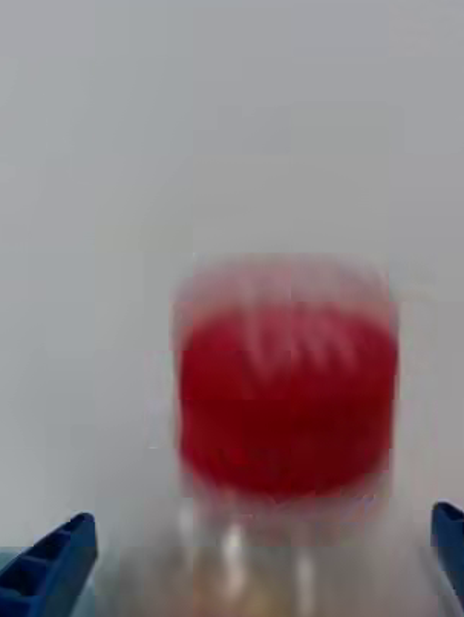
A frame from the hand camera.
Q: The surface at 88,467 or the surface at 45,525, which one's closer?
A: The surface at 88,467.
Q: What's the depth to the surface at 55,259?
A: 28.7 centimeters.
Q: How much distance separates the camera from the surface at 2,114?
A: 28.3 centimeters.
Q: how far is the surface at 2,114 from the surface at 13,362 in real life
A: 13.3 centimeters.
